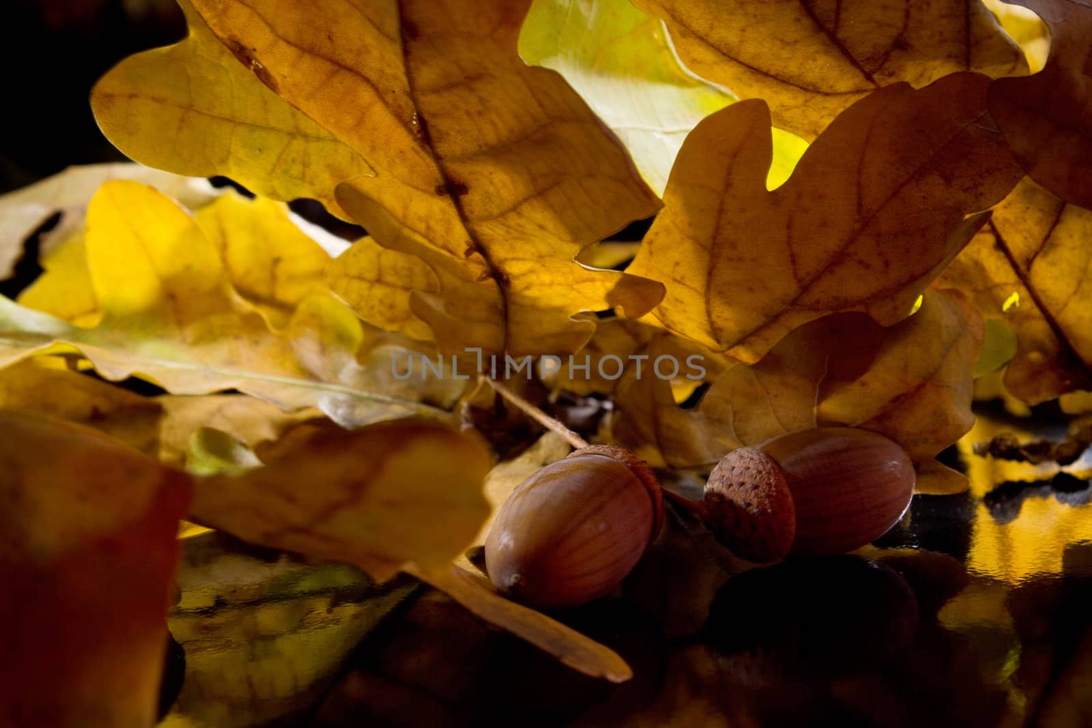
What depth would a depth sensor at the camera report for the curled leaf at [822, 214]?
=> Around 0.179 meters
Which one's further back, point [661, 66] or the acorn cap at [751, 505]?
=> Point [661, 66]
Taking 0.3 meters as the threshold, is point [317, 531] beyond it from the camera? (Y/N)
=> N
how far away is point [1000, 248] from the camera in this shot
=> Around 0.209 meters
